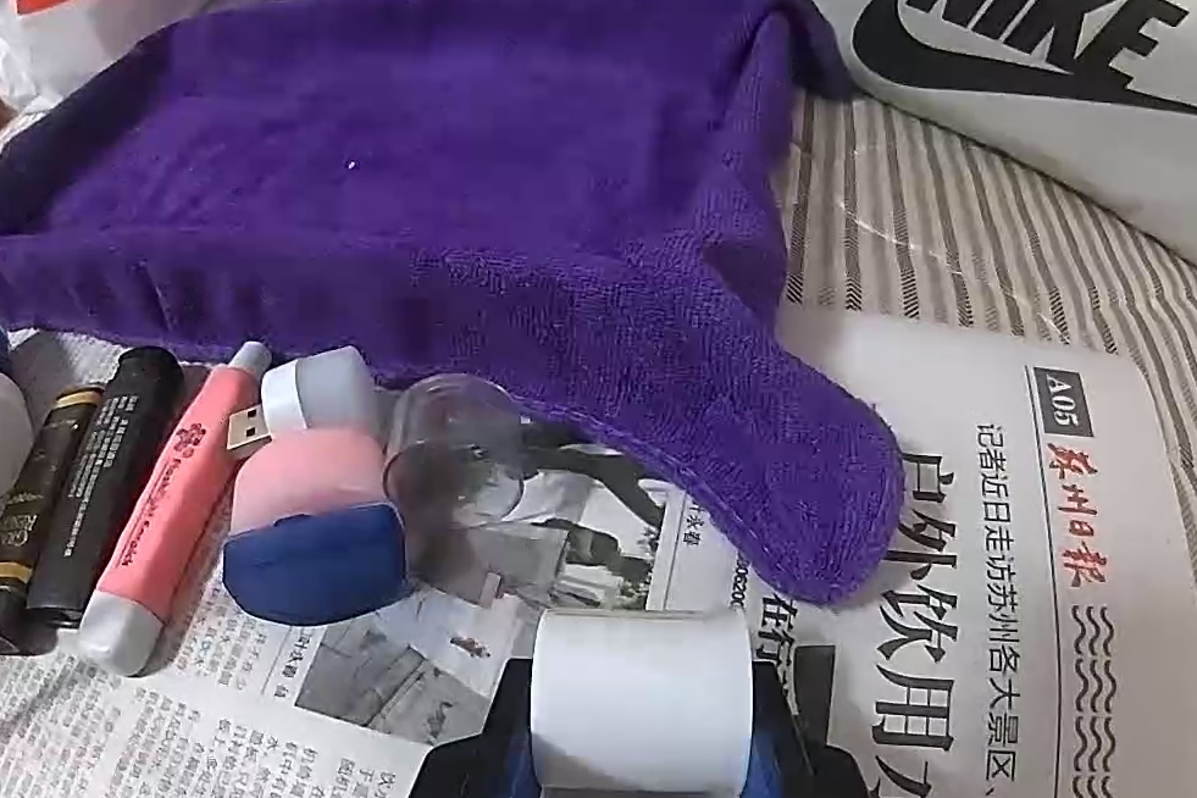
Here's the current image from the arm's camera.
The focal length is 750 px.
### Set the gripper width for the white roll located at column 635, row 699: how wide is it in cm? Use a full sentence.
A grasp on the white roll located at column 635, row 699 requires a jaw opening of about 3.1 centimeters.

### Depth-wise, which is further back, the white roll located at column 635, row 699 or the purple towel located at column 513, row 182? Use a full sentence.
Of the white roll located at column 635, row 699 and the purple towel located at column 513, row 182, the one with the larger depth is the purple towel.

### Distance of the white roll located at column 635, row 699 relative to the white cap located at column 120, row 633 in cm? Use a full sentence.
The real-world distance between the white cap located at column 120, row 633 and the white roll located at column 635, row 699 is approximately 10.6 centimeters.

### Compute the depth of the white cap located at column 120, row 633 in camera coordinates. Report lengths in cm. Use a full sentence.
The depth of the white cap located at column 120, row 633 is 12.2 centimeters.

